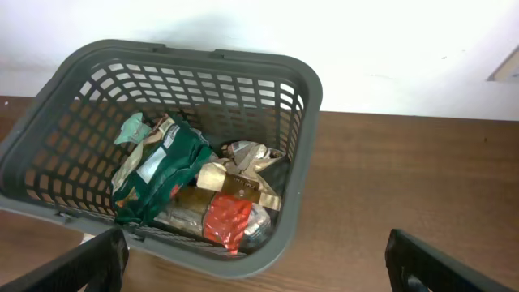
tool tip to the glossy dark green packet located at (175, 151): 38.0 centimeters
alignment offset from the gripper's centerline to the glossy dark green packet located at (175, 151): 14.1 centimeters left, 12.4 centimeters down
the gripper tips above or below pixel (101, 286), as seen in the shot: above
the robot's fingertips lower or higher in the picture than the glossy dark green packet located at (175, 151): lower
